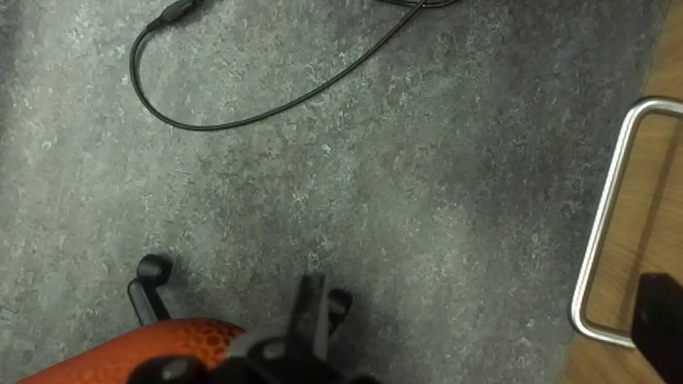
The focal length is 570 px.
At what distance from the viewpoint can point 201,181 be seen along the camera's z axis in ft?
3.51

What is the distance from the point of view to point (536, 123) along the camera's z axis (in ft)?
3.15

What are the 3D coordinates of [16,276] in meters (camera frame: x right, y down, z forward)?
(-0.643, 0.170, 1.157)

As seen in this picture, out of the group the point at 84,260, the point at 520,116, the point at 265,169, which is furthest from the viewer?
the point at 84,260

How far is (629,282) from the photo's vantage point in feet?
0.86

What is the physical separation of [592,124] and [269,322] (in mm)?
672

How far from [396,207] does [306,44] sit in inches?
12.83

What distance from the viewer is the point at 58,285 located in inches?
44.99

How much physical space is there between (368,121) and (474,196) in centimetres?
22.7

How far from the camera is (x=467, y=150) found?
3.219 ft

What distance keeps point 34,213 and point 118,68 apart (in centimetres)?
33.1

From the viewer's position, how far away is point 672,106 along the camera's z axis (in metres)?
0.23

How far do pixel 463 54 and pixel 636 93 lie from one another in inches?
11.57

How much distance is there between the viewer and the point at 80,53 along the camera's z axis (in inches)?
43.15

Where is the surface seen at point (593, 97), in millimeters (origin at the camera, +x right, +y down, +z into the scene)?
(422, -158, 947)

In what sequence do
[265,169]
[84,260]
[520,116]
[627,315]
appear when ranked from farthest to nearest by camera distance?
1. [84,260]
2. [265,169]
3. [520,116]
4. [627,315]

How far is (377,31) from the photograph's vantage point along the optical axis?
3.251 ft

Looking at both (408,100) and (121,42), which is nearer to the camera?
(408,100)

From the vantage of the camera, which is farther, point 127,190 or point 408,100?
point 127,190

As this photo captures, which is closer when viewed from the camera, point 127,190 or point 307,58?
point 307,58

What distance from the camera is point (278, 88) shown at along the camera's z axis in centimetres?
103.1

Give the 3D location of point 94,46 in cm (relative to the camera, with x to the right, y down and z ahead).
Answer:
(-45.4, -26.8, 109.0)

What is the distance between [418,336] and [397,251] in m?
0.16
